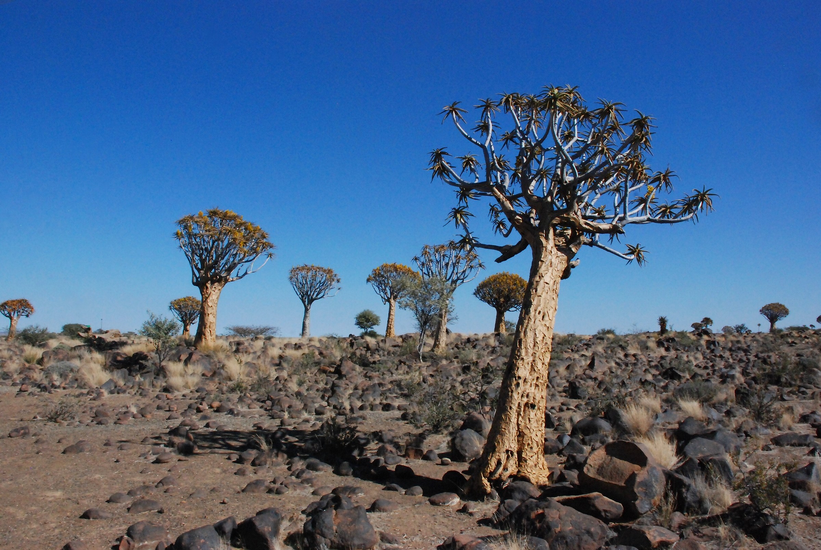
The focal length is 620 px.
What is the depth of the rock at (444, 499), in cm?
635.0
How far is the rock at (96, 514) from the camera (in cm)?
590.0
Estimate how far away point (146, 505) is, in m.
5.39
